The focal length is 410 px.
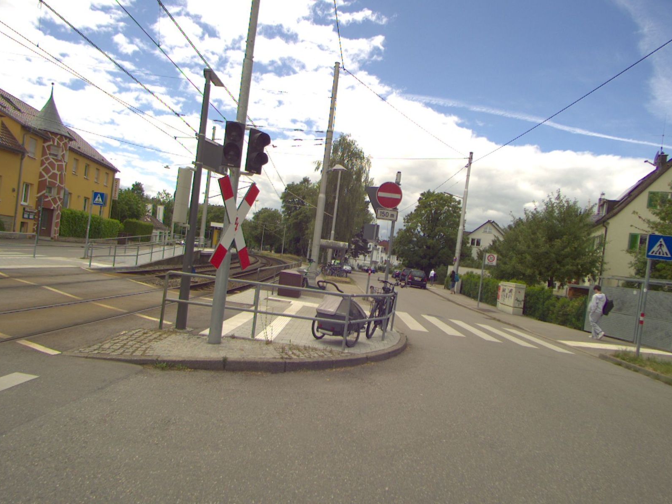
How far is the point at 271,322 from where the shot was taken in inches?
333

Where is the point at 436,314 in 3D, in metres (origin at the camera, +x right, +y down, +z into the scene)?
(3.94, 2.37, 16.14)

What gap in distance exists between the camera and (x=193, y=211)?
680 centimetres

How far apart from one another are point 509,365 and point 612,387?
5.71 feet

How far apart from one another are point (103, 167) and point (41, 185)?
1534cm

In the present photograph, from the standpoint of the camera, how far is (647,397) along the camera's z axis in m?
6.96

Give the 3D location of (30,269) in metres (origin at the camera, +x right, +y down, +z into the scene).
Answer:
(-9.54, 0.55, 13.04)

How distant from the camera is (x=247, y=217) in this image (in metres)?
6.10

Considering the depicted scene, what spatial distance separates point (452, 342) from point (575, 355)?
3.76 metres

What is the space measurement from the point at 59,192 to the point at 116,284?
27102 mm

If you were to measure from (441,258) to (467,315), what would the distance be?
39.5 metres

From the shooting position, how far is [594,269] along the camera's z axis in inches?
1086

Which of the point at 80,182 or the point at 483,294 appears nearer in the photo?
the point at 483,294

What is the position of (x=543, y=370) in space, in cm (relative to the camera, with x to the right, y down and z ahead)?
(412, 225, 812)

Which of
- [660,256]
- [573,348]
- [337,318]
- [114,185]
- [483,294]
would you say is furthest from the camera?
[114,185]

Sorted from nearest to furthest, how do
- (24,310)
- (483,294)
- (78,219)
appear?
(24,310) < (483,294) < (78,219)

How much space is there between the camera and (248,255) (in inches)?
246

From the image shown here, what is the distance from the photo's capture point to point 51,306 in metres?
7.74

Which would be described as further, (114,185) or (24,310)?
(114,185)

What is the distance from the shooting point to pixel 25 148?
30.2 m

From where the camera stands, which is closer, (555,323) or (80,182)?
(555,323)

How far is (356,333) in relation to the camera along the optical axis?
705cm

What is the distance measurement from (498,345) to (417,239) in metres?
50.9
